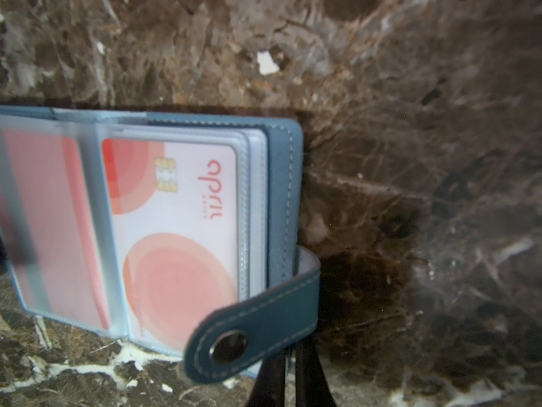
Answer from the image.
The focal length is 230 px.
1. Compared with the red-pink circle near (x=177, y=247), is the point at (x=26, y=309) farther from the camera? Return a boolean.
true
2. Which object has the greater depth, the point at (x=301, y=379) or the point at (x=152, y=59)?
the point at (x=152, y=59)
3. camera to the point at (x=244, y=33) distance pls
7.7 cm
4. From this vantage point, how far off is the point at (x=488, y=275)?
6.9 cm
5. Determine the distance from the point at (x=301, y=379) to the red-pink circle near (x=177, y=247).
6.1 cm
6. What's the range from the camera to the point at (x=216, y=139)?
7.5 cm
